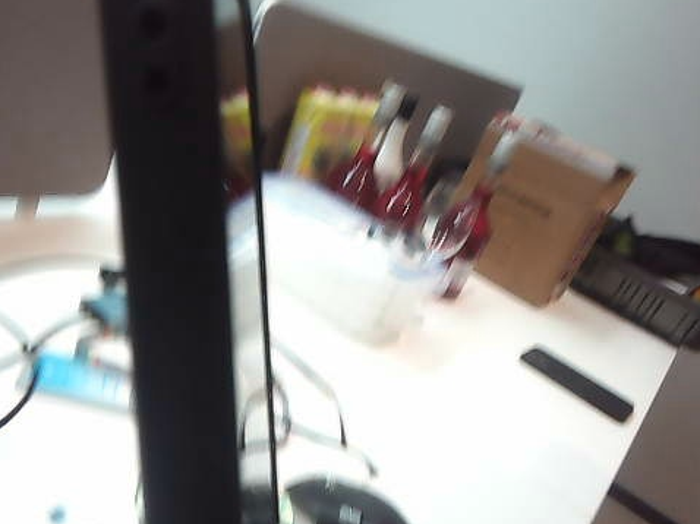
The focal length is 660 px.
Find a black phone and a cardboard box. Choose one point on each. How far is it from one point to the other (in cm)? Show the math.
Black phone: pixel (615, 406), depth ≈ 96.3 cm
Cardboard box: pixel (560, 186), depth ≈ 119.3 cm
Offset across the image ≈ 35.5 cm
Depth offset = 119.3 - 96.3 = 23.0 cm
Total distance = √(offset across the image² + depth offset²) = √(35.5² + 23.0²) = 42.3 cm
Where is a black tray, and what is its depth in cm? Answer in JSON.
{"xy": [608, 280], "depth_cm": 142.3}
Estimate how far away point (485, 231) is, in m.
1.063
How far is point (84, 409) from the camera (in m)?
0.542
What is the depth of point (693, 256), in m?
1.641
